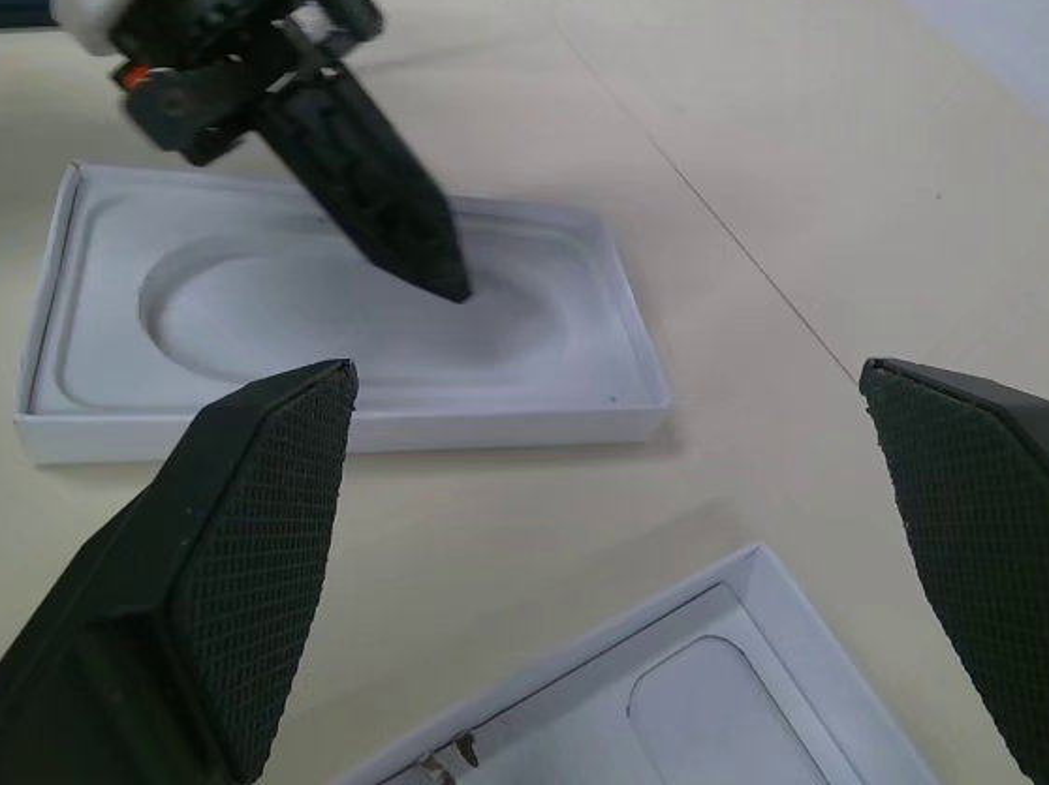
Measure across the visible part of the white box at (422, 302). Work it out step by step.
Physical size ≈ 18.7 cm
Edges: (35, 315), (632, 296)
Size in the image = √((632 − 35)² + (315 − 296)²) = 597 px
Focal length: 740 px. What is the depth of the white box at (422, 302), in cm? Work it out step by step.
Depth = focal length × physical size ÷ size in the image = 740 × 18.7 ÷ 597 = 23.2 cm
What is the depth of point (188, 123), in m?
0.174
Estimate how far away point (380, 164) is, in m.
0.197
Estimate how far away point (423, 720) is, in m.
0.170
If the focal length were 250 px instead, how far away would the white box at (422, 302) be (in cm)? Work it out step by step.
Depth = focal length × physical size ÷ size in the image = 250 × 18.7 ÷ 597 = 7.8 cm
